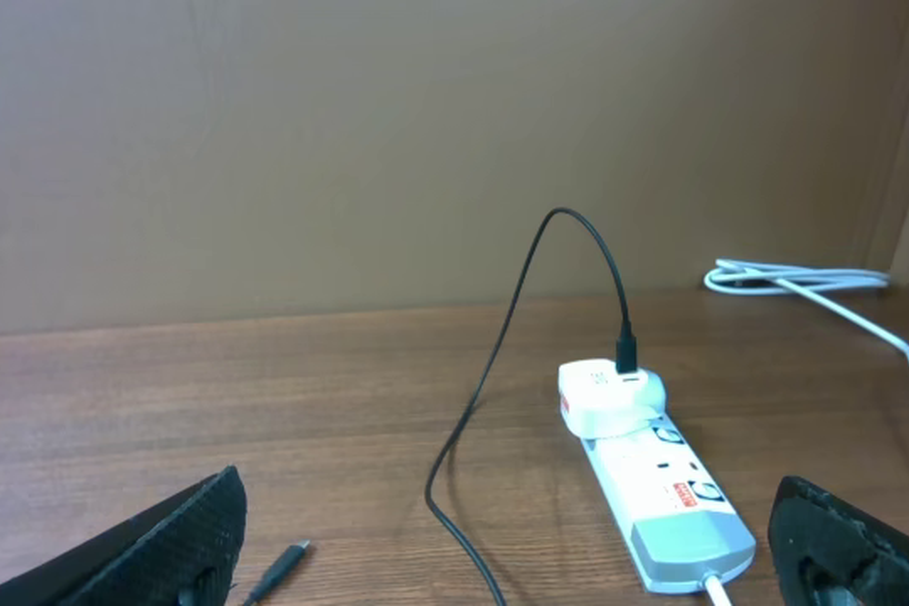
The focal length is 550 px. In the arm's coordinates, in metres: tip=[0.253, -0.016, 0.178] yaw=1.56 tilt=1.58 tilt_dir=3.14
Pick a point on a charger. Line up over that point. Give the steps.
Charger: pixel (613, 396)
Going straight down, the gripper lands: below the picture
Gap right in the picture: about 0.064 m
Gap up in the picture: about 0.232 m
Picture right, in the arm's axes = (cos(yaw), sin(yaw)) = (cos(1.56), sin(1.56)) = (0.011, 1.000)
Picture up, in the arm's axes = (-sin(yaw), cos(yaw)) = (-1.000, 0.011)
Move = gap right * picture right + gap up * picture up = 0.064 * (0.011, 1.000) + 0.232 * (-1.000, 0.011) = (-0.231, 0.067) m
Target = tip + move = (0.253, -0.016) + (-0.231, 0.067) = (0.022, 0.051) m
Distance to move = sqrt((-0.231)^2 + 0.067^2) = 0.241 m
Lined up already (within 0.02 m)? 0.241 >= 0.02, so no
